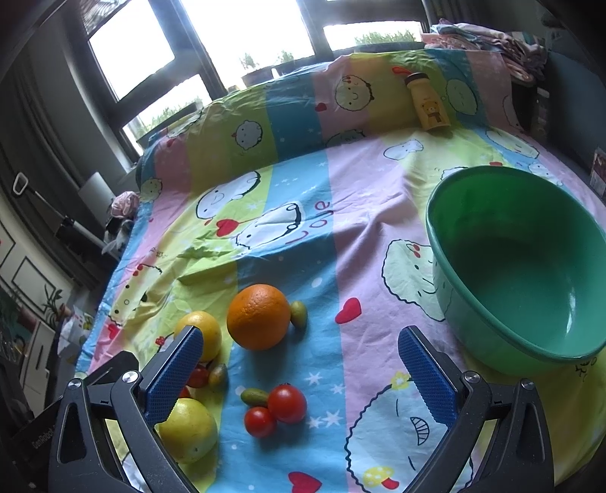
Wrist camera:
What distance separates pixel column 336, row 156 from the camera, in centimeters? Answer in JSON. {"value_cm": 41.6}
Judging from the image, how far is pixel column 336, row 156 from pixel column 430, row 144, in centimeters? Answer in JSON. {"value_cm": 18.8}
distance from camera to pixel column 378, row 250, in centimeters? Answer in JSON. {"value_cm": 22.1}
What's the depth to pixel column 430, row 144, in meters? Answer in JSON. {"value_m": 0.352}
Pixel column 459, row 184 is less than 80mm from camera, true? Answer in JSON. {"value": false}
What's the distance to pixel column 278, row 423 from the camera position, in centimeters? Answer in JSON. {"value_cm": 16.0}
